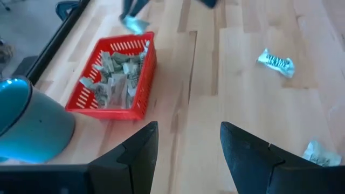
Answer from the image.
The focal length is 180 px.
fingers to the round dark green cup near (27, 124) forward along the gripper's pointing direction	3.9 inches
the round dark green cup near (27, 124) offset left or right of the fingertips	left by 7.8 inches
